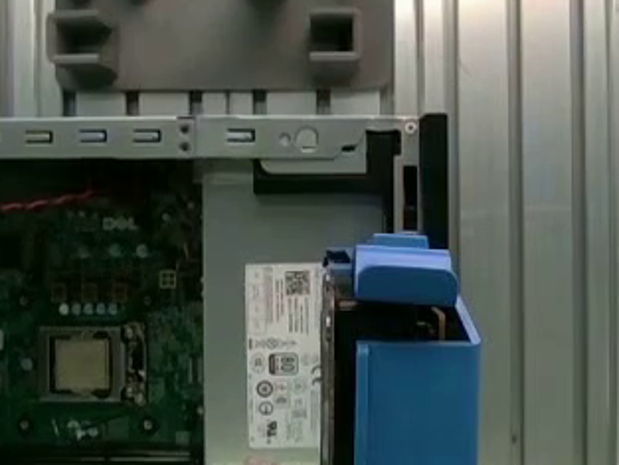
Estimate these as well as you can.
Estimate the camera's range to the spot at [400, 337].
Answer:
I'd estimate 5 in.
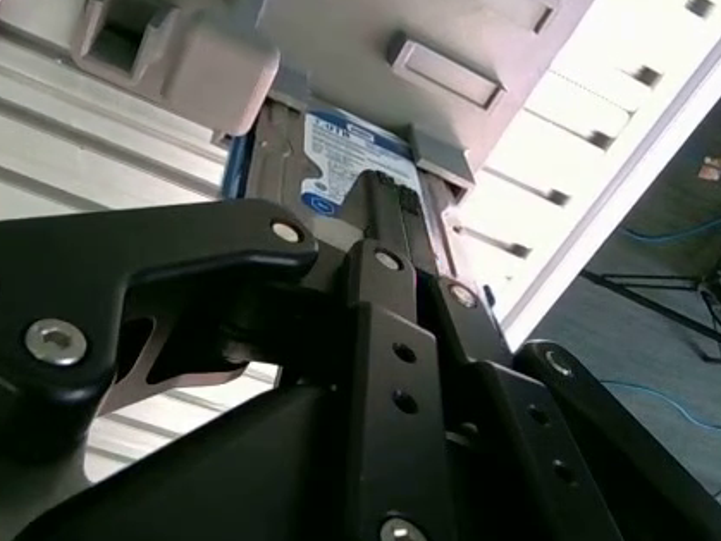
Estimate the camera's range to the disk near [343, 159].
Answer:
I'd estimate 12 in.
